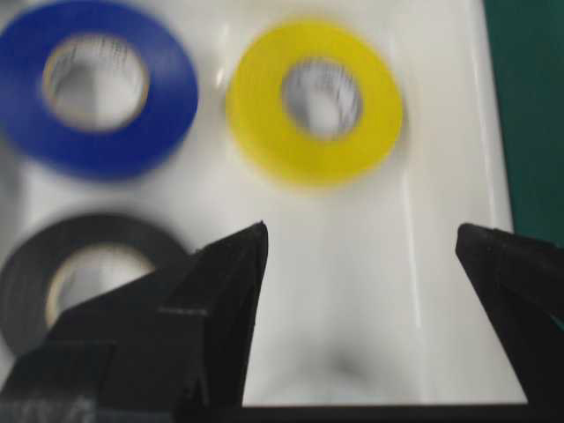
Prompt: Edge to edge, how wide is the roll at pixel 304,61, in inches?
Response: approximately 2.8 inches

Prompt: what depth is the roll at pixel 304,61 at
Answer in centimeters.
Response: approximately 23.7 centimeters

